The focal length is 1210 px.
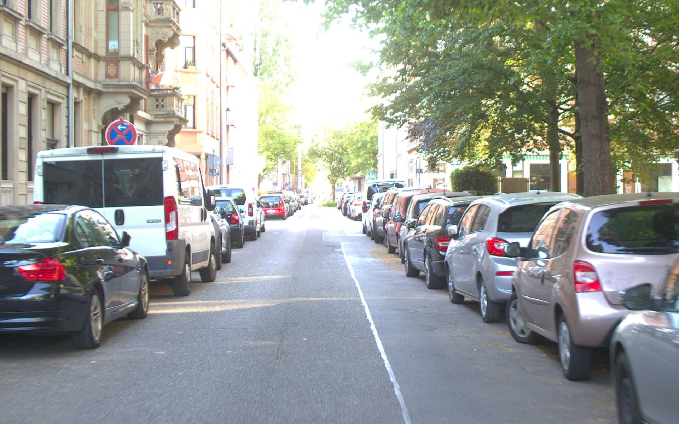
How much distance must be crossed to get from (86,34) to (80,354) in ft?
75.6

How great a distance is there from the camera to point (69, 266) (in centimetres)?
1105

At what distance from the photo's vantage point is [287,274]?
22046 millimetres

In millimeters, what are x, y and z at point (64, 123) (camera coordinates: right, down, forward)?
(-6875, -2099, 30546)

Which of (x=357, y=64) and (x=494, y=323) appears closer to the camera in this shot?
(x=494, y=323)

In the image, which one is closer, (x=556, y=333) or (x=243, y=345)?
(x=556, y=333)

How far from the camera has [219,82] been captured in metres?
69.1

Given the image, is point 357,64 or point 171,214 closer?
point 171,214

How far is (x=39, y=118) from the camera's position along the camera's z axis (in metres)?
26.8

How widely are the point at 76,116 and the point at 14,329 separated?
2045 cm

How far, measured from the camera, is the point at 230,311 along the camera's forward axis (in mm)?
15112

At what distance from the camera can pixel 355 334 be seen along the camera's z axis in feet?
42.1

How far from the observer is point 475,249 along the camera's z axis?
15.2m

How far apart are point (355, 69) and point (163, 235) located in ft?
77.4

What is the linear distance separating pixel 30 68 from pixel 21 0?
4.74 ft

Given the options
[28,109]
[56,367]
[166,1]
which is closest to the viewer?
[56,367]

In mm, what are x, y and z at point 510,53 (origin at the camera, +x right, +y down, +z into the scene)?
(6043, -5339, 42219)

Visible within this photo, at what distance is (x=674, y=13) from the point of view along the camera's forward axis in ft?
119

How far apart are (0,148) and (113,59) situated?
38.9 feet

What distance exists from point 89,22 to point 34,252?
23.4 meters

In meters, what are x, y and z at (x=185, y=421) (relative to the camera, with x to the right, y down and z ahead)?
(-1.01, 1.41, 8.06)

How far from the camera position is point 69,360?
11001mm

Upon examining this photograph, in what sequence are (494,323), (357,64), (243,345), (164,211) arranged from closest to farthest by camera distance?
(243,345)
(494,323)
(164,211)
(357,64)
